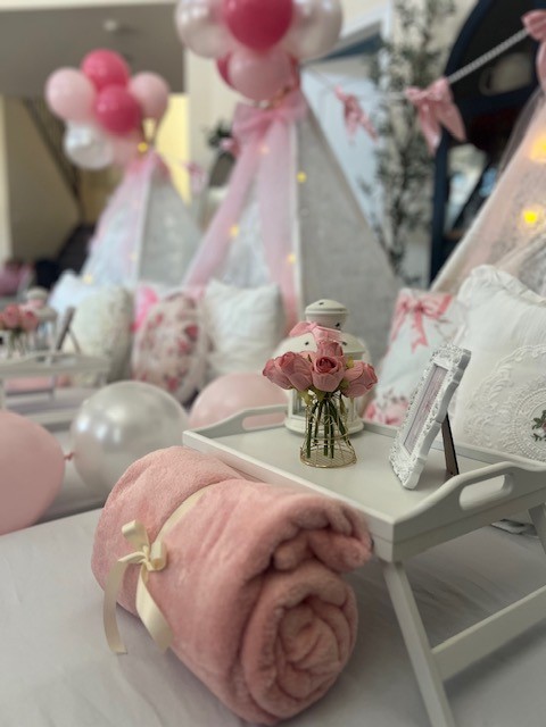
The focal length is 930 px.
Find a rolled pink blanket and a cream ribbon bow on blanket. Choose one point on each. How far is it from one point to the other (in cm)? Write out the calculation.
Rolled pink blanket: pixel (242, 579), depth ≈ 102.7 cm
Cream ribbon bow on blanket: pixel (147, 566), depth ≈ 111.9 cm
Gap in the image plane ≈ 11.8 cm
Depth gap = 111.9 - 102.7 = 9.2 cm
Distance = √(gap in the image plane² + depth gap²) = √(11.8² + 9.2²) = 15.0 cm
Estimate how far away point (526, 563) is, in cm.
130.2
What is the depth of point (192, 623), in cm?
105.5
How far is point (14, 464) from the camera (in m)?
1.440
